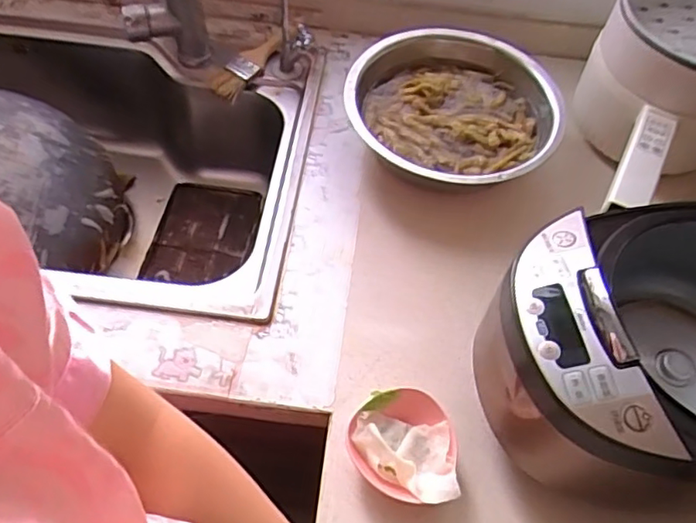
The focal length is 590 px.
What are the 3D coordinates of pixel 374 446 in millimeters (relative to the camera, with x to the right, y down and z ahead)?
(23, 158, 505)

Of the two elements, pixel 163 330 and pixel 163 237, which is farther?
pixel 163 237

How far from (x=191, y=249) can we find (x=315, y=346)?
0.350 meters

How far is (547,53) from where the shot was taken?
0.916 m

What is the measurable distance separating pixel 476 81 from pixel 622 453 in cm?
52.6

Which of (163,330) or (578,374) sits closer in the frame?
(578,374)

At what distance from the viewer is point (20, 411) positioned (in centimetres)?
21.3

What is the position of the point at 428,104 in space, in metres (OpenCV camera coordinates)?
(0.099, -0.193, 0.727)

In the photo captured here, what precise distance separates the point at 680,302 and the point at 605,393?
0.807 ft

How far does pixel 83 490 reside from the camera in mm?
244

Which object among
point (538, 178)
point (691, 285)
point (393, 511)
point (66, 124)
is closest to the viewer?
point (393, 511)

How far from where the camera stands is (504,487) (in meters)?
0.526

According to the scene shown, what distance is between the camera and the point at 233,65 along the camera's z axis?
0.795m

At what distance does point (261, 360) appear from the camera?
1.912 feet

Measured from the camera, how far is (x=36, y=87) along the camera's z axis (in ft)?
2.997

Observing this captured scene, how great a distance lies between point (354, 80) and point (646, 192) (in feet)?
1.137

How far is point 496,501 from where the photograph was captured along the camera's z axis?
521mm

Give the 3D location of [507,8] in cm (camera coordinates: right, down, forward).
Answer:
(23.7, -37.6, 87.6)

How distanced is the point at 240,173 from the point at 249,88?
0.145 m

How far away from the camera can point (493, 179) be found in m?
0.640

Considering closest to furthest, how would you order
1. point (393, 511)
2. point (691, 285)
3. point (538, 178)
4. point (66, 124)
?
point (393, 511) → point (691, 285) → point (538, 178) → point (66, 124)

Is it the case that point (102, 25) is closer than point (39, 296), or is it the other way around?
point (39, 296)

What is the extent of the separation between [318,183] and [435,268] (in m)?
0.174
